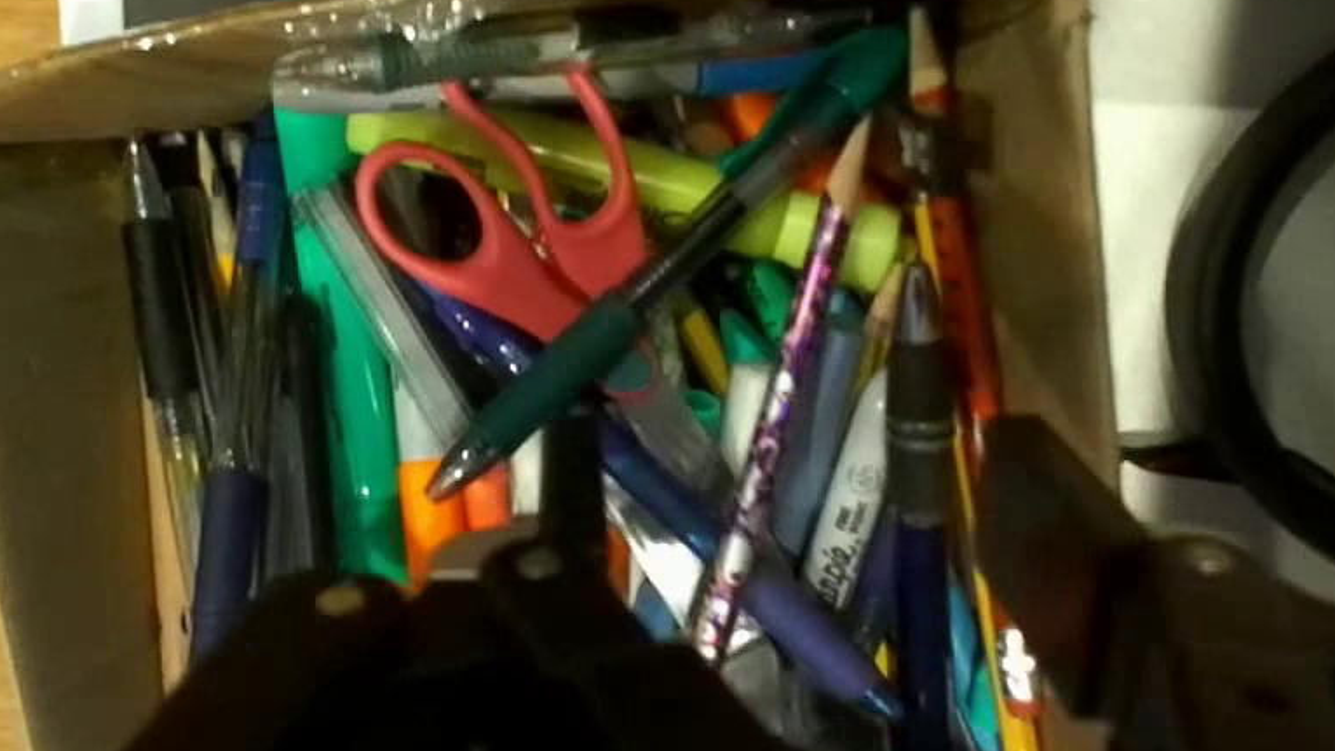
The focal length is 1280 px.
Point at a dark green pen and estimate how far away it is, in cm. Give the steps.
Position in the image: (867, 60)
Opposite edges: (445, 497), (898, 31)
Size in pixels = √((898 - 445)² + (497 - 31)²) = 650 px
Actual size ≈ 12.9 cm
Distance = focal length × actual size / size in pixels = 1280 × 12.9 / 650 = 25.4 cm
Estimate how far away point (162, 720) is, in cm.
10.2
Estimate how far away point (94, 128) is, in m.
0.269
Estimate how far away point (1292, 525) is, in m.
0.341
